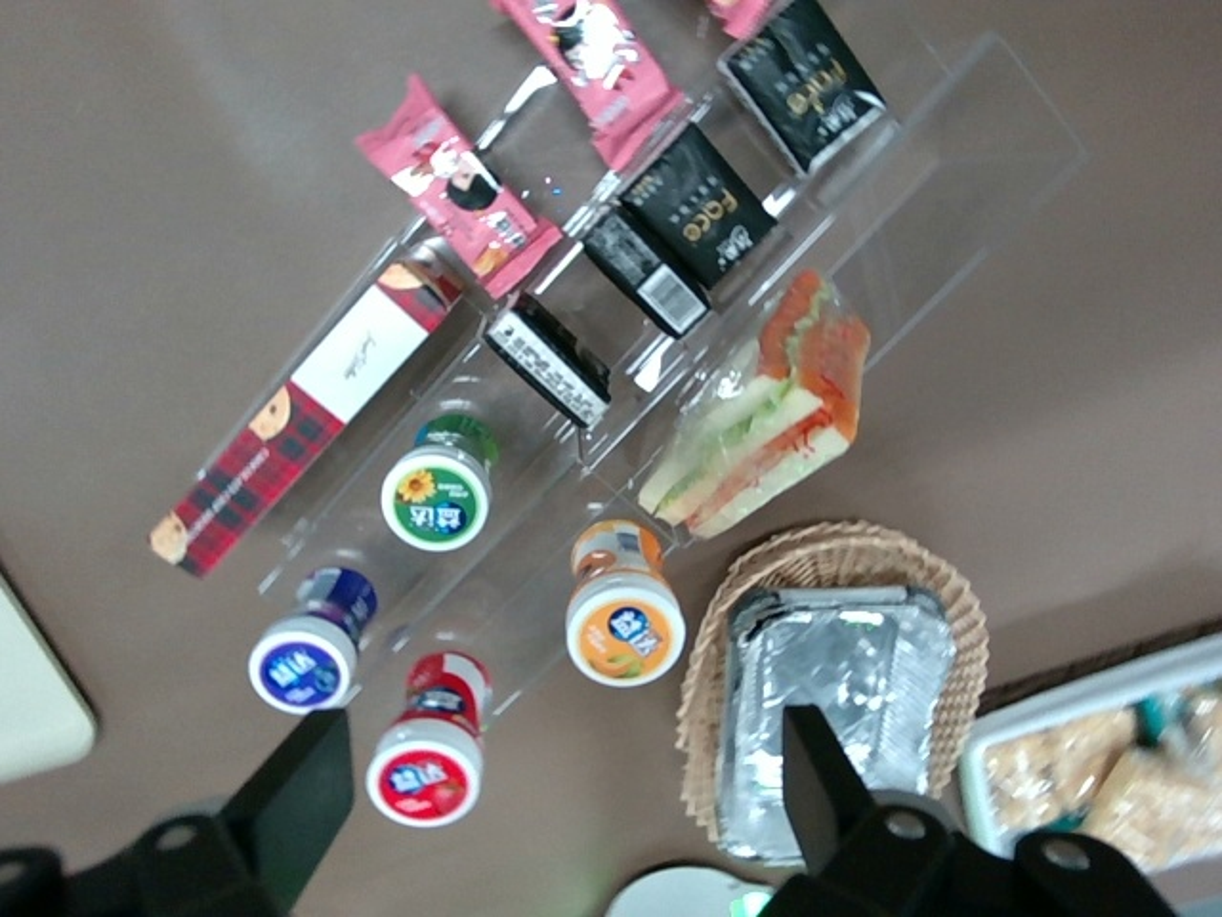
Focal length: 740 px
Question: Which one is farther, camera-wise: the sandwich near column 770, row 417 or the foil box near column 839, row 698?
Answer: The foil box.

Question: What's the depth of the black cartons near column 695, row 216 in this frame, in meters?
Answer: 0.387 m.

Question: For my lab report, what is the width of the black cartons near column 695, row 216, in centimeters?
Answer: 6.8 cm.

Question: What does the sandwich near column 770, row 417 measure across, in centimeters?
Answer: 5.6 cm.

